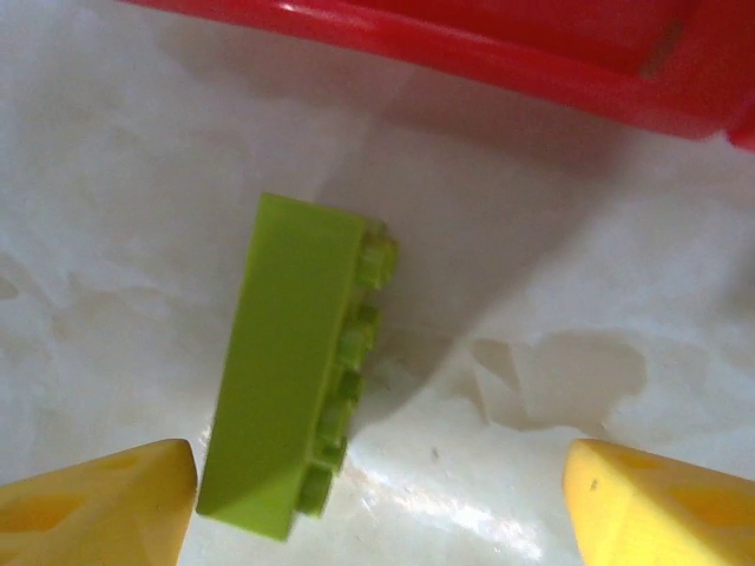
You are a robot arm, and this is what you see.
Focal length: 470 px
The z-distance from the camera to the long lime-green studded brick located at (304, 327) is 8.2 centimeters.
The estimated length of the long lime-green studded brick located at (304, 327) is 6.2 centimeters.
